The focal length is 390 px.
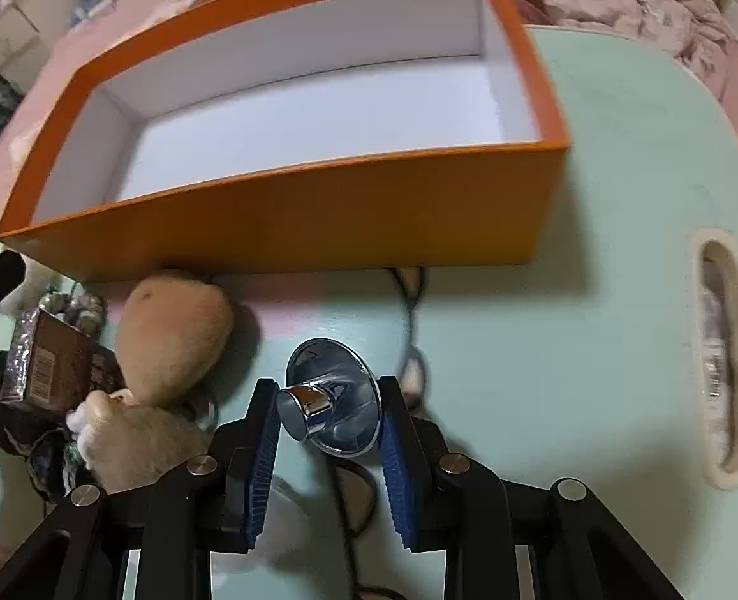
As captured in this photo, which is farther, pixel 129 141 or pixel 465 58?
pixel 129 141

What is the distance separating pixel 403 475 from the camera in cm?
7.8

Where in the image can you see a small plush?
[135,429]

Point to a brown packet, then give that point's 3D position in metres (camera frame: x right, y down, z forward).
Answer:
[52,359], at (-0.146, 0.030, 0.138)

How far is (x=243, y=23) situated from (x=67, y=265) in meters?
0.184

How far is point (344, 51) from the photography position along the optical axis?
7.83 inches

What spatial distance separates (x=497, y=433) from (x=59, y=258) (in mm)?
247

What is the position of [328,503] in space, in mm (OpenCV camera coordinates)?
(-15, 85, 147)

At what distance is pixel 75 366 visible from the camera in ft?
0.499

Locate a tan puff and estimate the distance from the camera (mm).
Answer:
(173, 334), 150 mm

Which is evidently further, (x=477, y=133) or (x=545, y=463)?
(x=477, y=133)

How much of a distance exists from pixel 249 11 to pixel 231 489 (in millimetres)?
235

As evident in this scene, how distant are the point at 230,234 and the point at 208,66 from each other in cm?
14.9

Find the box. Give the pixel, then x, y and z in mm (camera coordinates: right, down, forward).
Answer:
(295, 219), at (-26, -29, 137)

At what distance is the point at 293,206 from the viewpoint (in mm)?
128

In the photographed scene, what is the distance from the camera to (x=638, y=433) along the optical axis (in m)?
0.118

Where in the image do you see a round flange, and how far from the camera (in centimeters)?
(349,404), 12.0 centimeters

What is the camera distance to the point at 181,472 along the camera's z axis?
2.77 inches

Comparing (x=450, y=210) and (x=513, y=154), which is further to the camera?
(x=450, y=210)

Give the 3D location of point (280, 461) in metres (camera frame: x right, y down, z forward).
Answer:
(-0.037, 0.071, 0.160)

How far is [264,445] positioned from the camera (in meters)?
0.088

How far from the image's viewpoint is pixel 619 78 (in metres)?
0.167
